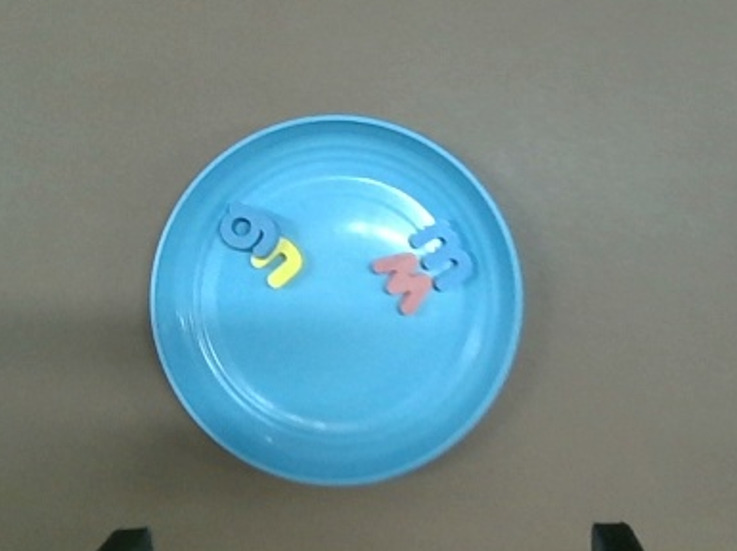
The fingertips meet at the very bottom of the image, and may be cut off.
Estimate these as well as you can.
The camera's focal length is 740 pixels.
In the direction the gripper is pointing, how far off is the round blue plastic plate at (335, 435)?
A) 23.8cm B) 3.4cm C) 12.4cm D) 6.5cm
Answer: A)
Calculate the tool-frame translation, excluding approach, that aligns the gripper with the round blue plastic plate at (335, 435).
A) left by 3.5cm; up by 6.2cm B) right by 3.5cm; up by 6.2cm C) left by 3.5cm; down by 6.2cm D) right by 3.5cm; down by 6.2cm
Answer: C)
